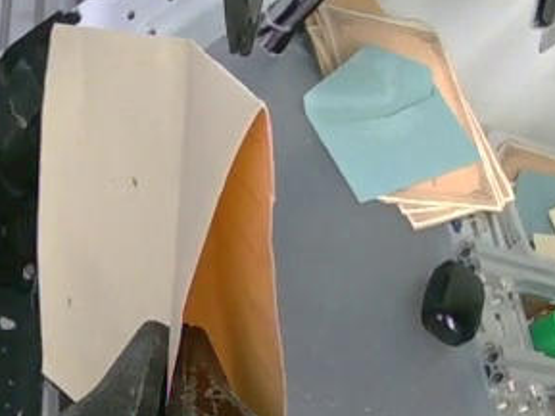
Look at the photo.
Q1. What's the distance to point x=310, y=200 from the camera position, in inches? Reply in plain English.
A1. From where the picture was taken, point x=310, y=200 is about 31.9 inches away.

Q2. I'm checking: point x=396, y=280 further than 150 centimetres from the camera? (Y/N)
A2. N

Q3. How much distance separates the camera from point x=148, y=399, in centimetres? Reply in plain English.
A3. From the viewpoint of this photo, point x=148, y=399 is 10.3 centimetres away.

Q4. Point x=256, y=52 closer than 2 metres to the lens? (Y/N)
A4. Y

